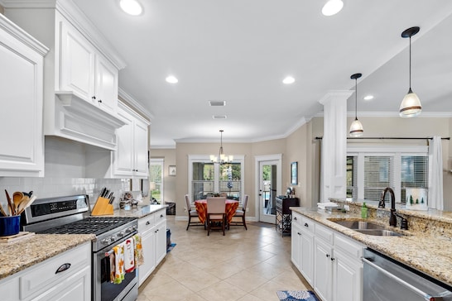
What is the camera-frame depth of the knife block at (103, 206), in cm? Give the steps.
Edges: (91, 211), (113, 211)
Actual span across the line of sight ≈ 26.4 cm
Span in the image = 113 − 91 = 22 px
Focal length ≈ 200 px
Distance = focal length × actual span / span in the image = 200 × 26.4 / 22 = 240.0 cm
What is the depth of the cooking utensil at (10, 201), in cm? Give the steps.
Edges: (6, 189), (12, 215)
Actual span across the line of sight ≈ 18.4 cm
Span in the image = √((12 − 6)² + (215 − 189)²) = 27 px
Distance = focal length × actual span / span in the image = 200 × 18.4 / 27 = 136.3 cm
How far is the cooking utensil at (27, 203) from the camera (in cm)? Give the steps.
Edges: (35, 195), (18, 213)
Actual span across the line of sight ≈ 17.3 cm
Span in the image = √((35 − 18)² + (213 − 195)²) = 25 px
Distance = focal length × actual span / span in the image = 200 × 17.3 / 25 = 138.4 cm
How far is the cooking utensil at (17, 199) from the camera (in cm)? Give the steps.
Edges: (19, 191), (14, 208)
Actual span across the line of sight ≈ 12.6 cm
Span in the image = √((19 − 14)² + (208 − 191)²) = 18 px
Distance = focal length × actual span / span in the image = 200 × 12.6 / 18 = 140.0 cm
